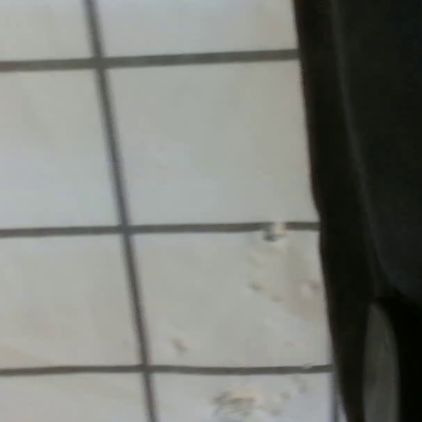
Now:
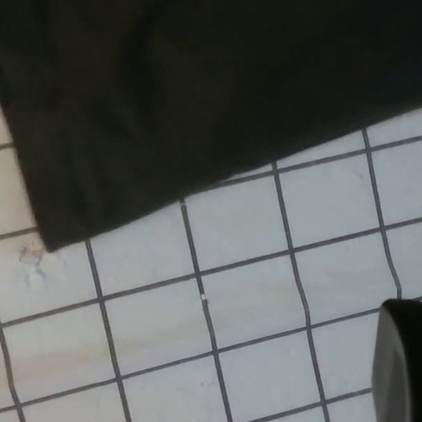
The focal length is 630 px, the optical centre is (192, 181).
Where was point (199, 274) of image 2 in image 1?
out of view
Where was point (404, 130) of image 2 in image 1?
out of view
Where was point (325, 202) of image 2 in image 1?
out of view
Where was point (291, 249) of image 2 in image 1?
out of view
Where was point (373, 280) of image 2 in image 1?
out of view
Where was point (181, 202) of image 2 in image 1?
out of view
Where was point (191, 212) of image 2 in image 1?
out of view
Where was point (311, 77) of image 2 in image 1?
out of view
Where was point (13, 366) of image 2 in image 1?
out of view
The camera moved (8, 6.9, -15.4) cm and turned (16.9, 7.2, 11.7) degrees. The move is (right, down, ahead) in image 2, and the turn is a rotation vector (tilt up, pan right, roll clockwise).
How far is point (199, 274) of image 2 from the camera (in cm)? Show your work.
Match in image 1: out of view, so can't triangulate
Estimated depth ~ 30.5 cm
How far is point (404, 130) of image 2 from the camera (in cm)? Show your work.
Match in image 1: out of view, so can't triangulate
Estimated depth ~ 31.4 cm
